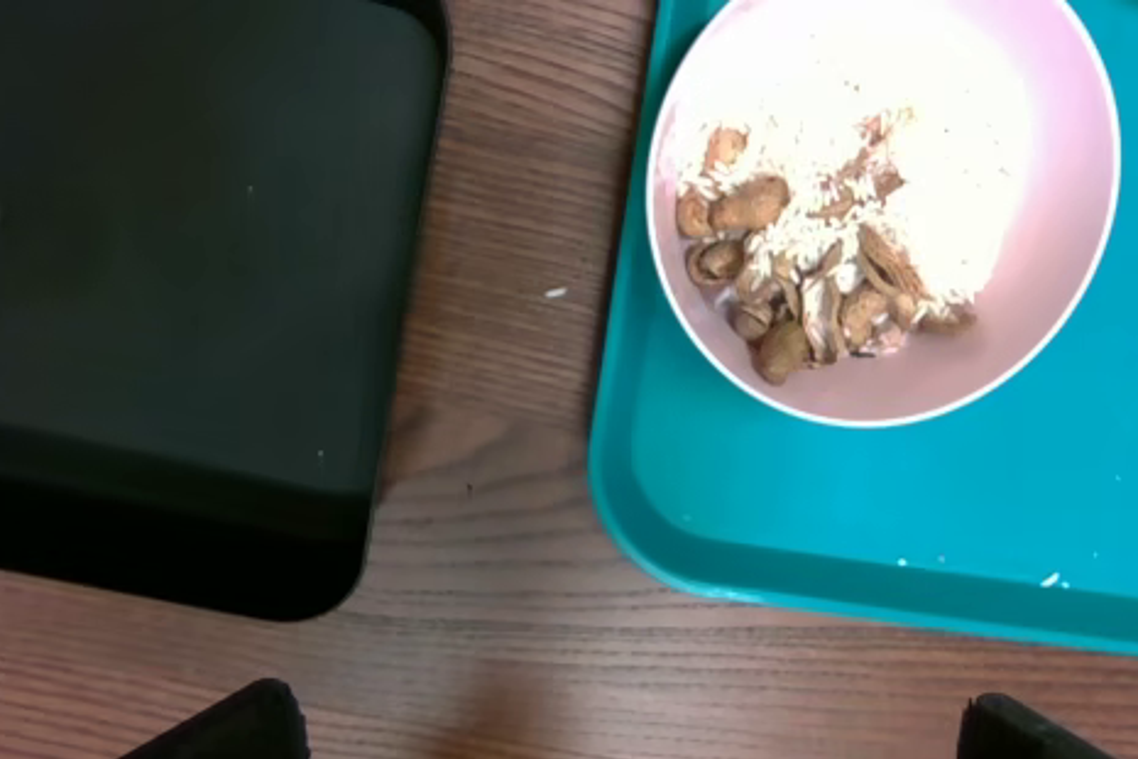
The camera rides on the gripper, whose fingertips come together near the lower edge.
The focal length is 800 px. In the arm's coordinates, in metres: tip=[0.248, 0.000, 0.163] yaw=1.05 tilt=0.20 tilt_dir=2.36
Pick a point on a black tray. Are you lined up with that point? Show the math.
Black tray: at (138, 162)
Spot straight below the gripper: (604, 423)
Gap right in the image ~ -0.135 m
Gap up in the image ~ 0.077 m
Image right, in the arm's axes = (cos(yaw), sin(yaw)) = (cos(1.05), sin(1.05)) = (0.498, 0.867)
Image up, in the arm's axes = (-sin(yaw), cos(yaw)) = (-0.867, 0.498)
Move = gap right * image right + gap up * image up = -0.135 * (0.498, 0.867) + 0.077 * (-0.867, 0.498) = (-0.134, -0.079) m
Target = tip + move = (0.248, 0.000) + (-0.134, -0.079) = (0.114, -0.079) m
Distance to move = sqrt((-0.134)**2 + (-0.079)**2) = 0.156 m
Lined up (within 0.02 m)? 0.156 >= 0.02, so no
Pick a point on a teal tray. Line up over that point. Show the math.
Teal tray: at (1097, 478)
Spot straight below the gripper: (604, 423)
Gap right in the image ~ 0.172 m
Gap up in the image ~ -0.024 m
Image right, in the arm's axes = (cos(yaw), sin(yaw)) = (cos(1.05), sin(1.05)) = (0.498, 0.867)
Image up, in the arm's axes = (-sin(yaw), cos(yaw)) = (-0.867, 0.498)
Move = gap right * image right + gap up * image up = 0.172 * (0.498, 0.867) + (-0.024) * (-0.867, 0.498) = (0.106, 0.137) m
Target = tip + move = (0.248, 0.000) + (0.106, 0.137) = (0.354, 0.137) m
Distance to move = sqrt(0.106**2 + 0.137**2) = 0.173 m
Lined up to begin with (within 0.02 m)? 0.173 >= 0.02, so no
